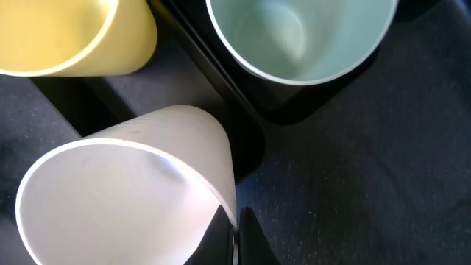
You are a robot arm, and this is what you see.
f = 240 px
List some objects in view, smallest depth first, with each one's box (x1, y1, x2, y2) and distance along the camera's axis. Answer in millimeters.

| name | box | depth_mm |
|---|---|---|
| yellow cup | [0, 0, 157, 77] | 128 |
| light green cup | [206, 0, 398, 85] | 167 |
| black plastic tray | [31, 42, 265, 184] | 172 |
| black plastic tray | [149, 0, 439, 124] | 179 |

